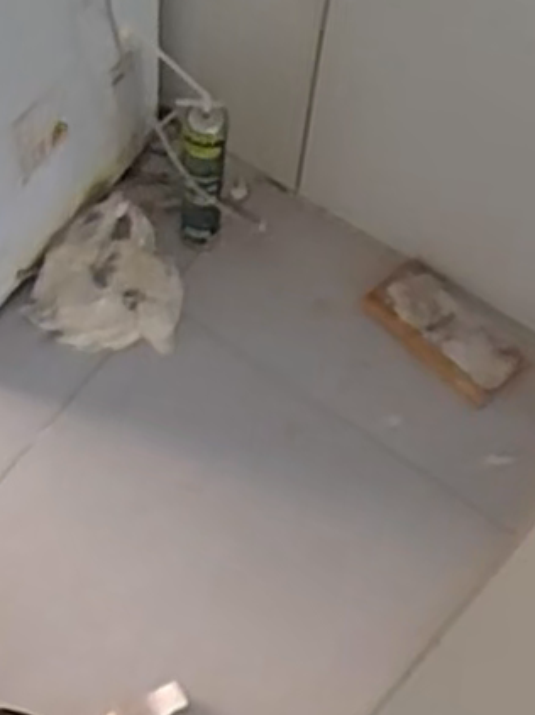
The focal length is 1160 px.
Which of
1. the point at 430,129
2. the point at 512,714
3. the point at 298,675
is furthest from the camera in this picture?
the point at 430,129

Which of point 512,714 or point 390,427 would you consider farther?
point 390,427

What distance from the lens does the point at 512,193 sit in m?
1.758

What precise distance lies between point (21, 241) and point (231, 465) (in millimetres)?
445

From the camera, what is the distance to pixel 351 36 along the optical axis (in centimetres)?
161.7

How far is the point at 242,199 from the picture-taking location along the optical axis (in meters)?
1.862

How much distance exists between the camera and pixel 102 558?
1.597 m

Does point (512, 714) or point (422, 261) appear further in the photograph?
point (422, 261)

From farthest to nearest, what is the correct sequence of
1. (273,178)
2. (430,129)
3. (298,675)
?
(273,178), (430,129), (298,675)

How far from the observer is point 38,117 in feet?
5.003

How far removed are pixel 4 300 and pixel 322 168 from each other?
0.541 meters

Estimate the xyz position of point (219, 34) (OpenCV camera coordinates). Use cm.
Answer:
(-7.2, -48.6, 171.9)

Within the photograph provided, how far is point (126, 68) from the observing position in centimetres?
161.1

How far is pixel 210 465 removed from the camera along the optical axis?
167.9 cm

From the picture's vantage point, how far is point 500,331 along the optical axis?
182.0 cm

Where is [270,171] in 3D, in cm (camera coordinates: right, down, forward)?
(0.4, -30.4, 189.3)

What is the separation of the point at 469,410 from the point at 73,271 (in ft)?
2.051

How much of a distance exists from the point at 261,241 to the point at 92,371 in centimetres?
35.1

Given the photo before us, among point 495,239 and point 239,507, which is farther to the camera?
point 495,239

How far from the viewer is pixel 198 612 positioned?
1568 mm

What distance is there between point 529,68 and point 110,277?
26.41 inches

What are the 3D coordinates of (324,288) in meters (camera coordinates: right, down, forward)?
(0.087, -0.109, 1.826)

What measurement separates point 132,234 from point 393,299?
1.359 feet
